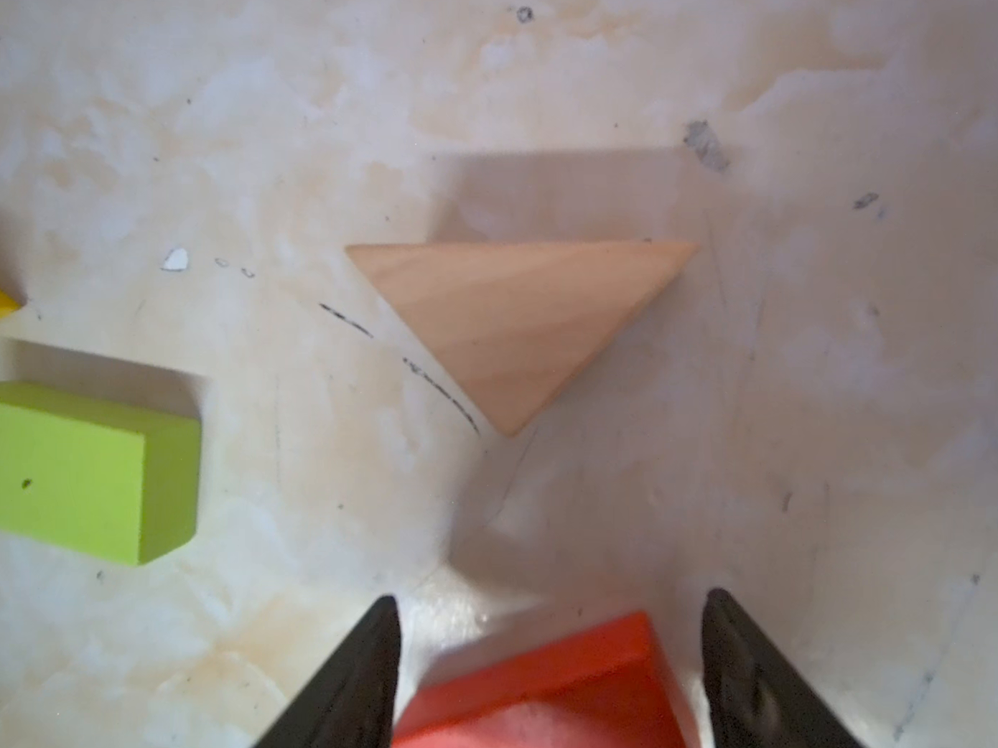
> Tell me whether the lime brick @ column 75, row 471 sits left of the fingers.
yes
> Project the fingertip-to-lime brick @ column 75, row 471 vector onto the approach axis: how long is it? Answer in centimeters.
about 2.5 cm
